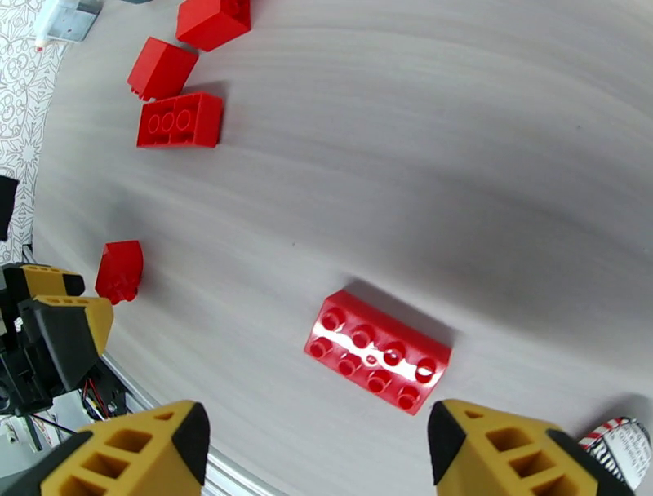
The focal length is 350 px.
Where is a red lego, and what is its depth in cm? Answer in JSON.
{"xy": [359, 342], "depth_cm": 14.7}
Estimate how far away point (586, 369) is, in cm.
11.8
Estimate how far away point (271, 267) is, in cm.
18.8
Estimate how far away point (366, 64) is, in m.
0.152
